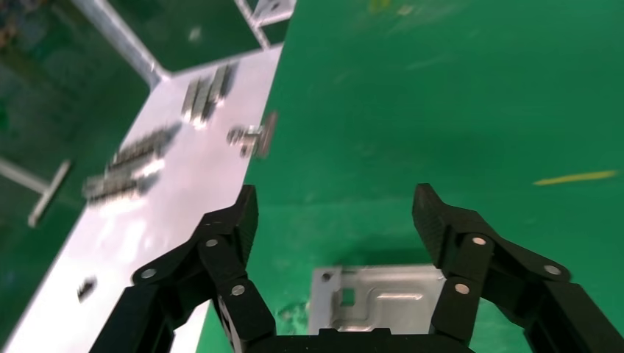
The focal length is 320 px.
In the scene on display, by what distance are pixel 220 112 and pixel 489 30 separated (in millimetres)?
478

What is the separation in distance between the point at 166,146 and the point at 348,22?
41.2 centimetres

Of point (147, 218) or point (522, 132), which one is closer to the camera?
point (522, 132)

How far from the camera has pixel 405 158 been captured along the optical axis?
345 millimetres

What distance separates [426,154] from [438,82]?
115mm

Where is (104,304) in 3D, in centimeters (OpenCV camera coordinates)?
(-29.6, 17.6, 45.0)

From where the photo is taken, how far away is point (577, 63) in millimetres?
345

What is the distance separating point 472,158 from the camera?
12.53 inches

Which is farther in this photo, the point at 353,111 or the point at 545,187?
the point at 353,111

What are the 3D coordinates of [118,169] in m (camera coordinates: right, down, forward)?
(-0.366, -0.021, 0.601)

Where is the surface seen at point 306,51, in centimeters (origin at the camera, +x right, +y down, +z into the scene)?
(-1.0, -21.3, 52.7)

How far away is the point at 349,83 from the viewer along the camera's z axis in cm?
44.8

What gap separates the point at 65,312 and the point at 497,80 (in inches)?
26.05

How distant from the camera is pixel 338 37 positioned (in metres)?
0.52

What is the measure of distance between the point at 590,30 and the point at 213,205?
532mm

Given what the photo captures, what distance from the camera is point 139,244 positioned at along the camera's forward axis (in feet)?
1.63

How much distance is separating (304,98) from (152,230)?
0.32m

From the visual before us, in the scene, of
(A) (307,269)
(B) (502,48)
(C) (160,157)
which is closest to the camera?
(A) (307,269)

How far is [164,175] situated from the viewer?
580 millimetres

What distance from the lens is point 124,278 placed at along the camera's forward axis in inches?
18.31

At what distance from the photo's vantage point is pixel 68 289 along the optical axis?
0.49 m

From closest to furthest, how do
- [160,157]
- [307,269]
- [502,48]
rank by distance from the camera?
[307,269] → [502,48] → [160,157]

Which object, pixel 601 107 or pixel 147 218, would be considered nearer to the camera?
pixel 601 107
